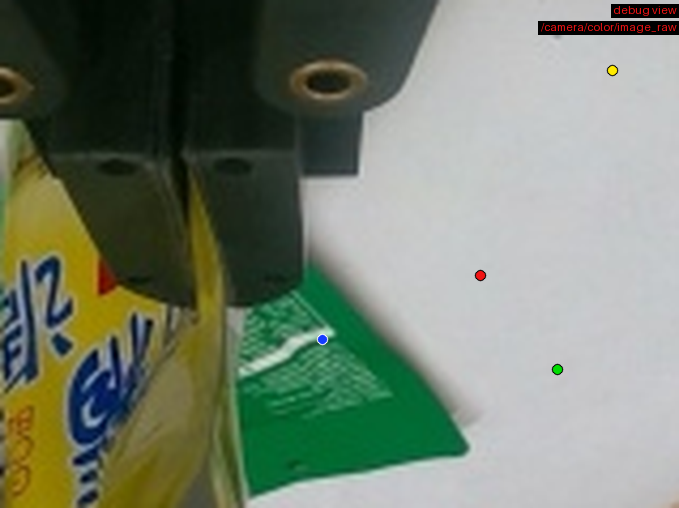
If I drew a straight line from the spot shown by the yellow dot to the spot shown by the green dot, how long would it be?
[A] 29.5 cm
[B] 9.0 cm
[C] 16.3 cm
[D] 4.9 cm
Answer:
C
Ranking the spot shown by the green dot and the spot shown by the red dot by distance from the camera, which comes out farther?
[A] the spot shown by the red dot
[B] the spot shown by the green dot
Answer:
B
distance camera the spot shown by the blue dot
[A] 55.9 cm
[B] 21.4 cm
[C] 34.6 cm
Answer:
C
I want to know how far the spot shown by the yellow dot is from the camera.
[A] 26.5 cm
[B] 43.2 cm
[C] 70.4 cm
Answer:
A
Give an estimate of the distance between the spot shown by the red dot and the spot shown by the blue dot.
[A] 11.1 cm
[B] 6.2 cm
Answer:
B
